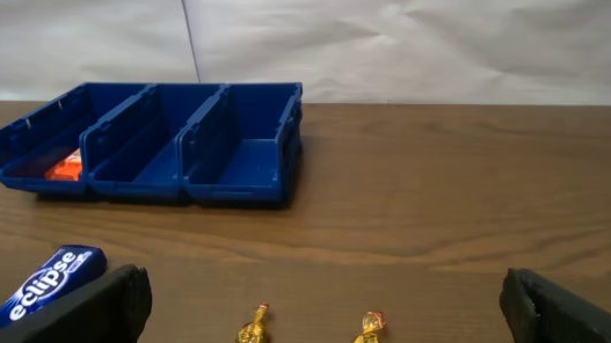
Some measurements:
**Question:** side-to-side offset of the gold candy at column 251, row 342 from fingertips
Measure in centimeters. Just the number. Positive means right.
**Answer:** -5.5

**Question:** Fingertips to the blue mint pack at column 74, row 265: how far? Measure in centimeters. Just the number.
**Answer:** 28.7

**Question:** What is the vertical displacement of the gold candy at column 251, row 342 from the gripper axis in the gripper frame? Measure in centimeters. Just the number. Use signs: + is up.
**Answer:** -16.0

**Question:** how far till the fingertips are even with the gold candy at column 251, row 342
Measure in centimeters. Just the number.
**Answer:** 9.0

